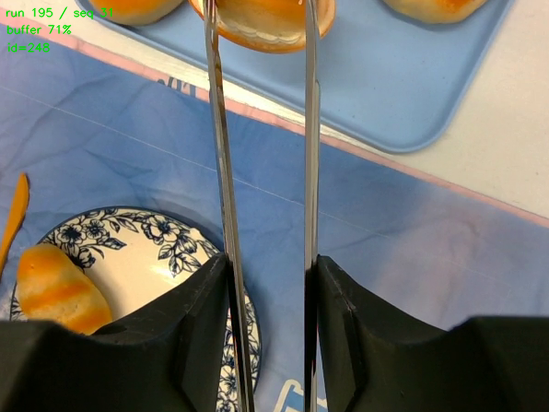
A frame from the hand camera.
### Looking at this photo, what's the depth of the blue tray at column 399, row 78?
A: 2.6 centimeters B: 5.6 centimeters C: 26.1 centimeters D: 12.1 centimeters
C: 26.1 centimeters

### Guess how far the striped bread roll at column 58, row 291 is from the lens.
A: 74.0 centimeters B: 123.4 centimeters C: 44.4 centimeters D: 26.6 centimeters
D: 26.6 centimeters

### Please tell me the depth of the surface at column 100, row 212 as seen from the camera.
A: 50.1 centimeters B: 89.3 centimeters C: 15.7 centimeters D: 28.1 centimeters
D: 28.1 centimeters

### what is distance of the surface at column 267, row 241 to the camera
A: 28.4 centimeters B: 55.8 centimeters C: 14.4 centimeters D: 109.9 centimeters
A: 28.4 centimeters

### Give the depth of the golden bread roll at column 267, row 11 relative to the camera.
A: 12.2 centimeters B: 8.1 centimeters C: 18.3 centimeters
C: 18.3 centimeters

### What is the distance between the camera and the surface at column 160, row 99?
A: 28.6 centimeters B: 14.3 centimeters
A: 28.6 centimeters

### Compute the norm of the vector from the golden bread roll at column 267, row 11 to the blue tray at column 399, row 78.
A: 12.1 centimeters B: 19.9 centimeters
A: 12.1 centimeters

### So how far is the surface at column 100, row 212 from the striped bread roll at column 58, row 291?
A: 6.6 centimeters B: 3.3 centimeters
A: 6.6 centimeters

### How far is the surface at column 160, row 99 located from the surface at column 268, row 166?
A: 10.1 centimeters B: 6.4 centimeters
A: 10.1 centimeters

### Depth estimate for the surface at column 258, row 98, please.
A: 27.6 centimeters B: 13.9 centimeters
A: 27.6 centimeters

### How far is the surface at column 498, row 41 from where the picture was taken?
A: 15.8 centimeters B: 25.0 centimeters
B: 25.0 centimeters

